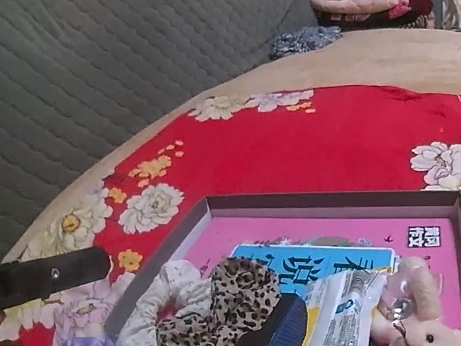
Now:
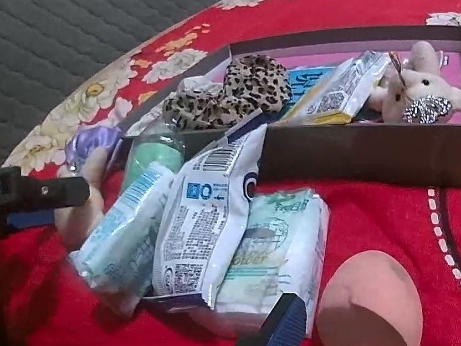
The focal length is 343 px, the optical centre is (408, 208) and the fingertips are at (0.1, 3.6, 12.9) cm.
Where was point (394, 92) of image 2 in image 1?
out of view
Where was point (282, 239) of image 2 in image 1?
out of view
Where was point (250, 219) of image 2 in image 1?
out of view
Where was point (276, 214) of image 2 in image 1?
out of view
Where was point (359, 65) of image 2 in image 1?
[356, 299]
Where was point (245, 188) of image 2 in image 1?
out of view
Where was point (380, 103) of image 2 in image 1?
[382, 339]
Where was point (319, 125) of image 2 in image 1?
out of view
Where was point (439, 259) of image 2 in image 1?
out of view
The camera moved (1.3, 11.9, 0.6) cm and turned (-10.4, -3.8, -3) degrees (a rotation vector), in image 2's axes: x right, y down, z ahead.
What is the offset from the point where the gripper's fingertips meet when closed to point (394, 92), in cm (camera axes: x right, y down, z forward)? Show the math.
In image 1: out of view, so can't triangulate
Depth ~ 20.2 cm
Right of the camera ~ -0.9 cm
Down from the camera ~ -7.1 cm
From the fingertips = (right, down, depth) - fingertips = (-0.9, -7.1, 20.2) - (0.1, 3.6, 12.9) = (-1.0, -10.7, 7.3) cm
Is that point where the fingertips would close? no
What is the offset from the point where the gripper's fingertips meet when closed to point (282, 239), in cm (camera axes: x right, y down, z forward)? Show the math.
In image 1: out of view, so can't triangulate
Depth ~ 14.8 cm
Right of the camera ~ -5.7 cm
Down from the camera ~ 1.4 cm
From the fingertips = (right, down, depth) - fingertips = (-5.7, 1.4, 14.8) - (0.1, 3.6, 12.9) = (-5.8, -2.2, 1.9) cm
Is that point where the fingertips would close? no
